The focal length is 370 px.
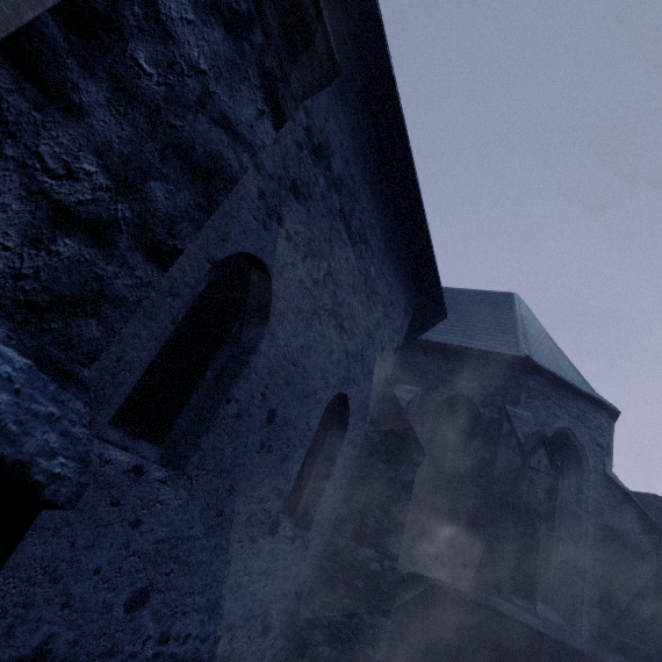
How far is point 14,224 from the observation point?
2.78ft

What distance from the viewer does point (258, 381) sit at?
4.03m

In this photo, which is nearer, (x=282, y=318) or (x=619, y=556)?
(x=282, y=318)

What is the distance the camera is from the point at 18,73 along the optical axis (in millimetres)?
808

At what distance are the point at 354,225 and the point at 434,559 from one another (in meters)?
6.93

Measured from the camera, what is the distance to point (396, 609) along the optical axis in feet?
22.5

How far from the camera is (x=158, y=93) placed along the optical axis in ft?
3.53

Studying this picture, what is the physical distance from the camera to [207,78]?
3.95 feet

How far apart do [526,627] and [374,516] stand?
262 centimetres

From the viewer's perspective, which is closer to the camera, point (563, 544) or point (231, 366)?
point (231, 366)

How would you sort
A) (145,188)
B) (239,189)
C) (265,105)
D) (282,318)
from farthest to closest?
1. (282,318)
2. (239,189)
3. (265,105)
4. (145,188)

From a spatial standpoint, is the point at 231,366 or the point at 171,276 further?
the point at 231,366

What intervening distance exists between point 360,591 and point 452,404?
5070 mm

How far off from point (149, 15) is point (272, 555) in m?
5.25

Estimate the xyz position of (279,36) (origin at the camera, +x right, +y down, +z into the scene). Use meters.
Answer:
(-0.20, -1.16, 1.45)

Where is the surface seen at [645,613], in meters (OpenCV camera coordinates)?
(5.80, 5.22, 6.96)

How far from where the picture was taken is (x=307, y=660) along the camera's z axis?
210 inches

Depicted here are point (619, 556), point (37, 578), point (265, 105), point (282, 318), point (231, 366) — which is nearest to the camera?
point (265, 105)

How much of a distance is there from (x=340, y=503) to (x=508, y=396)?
509cm

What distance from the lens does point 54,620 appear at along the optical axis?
253 cm

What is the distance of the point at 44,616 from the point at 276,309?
2988 mm

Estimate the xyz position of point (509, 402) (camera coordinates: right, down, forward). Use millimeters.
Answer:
(4254, 1701, 8909)

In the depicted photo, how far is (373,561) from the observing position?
5.87 metres
